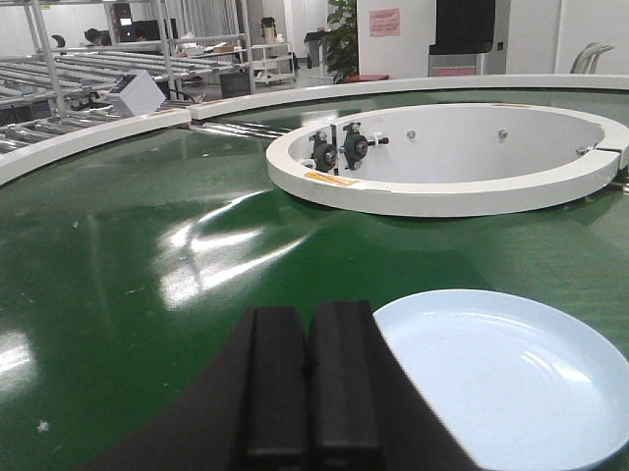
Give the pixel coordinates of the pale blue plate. (506, 379)
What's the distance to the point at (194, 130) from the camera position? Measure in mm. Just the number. 1268
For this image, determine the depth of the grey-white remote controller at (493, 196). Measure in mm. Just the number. Not in the image
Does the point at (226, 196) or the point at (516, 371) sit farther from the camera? point at (226, 196)
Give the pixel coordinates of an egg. Egg not visible
